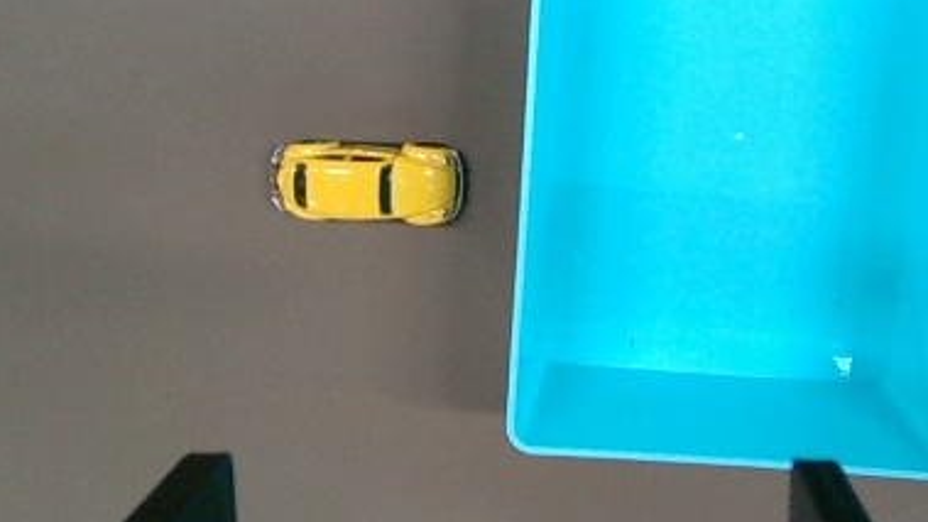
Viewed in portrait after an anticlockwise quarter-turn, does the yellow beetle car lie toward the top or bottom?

bottom

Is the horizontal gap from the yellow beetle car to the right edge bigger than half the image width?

yes

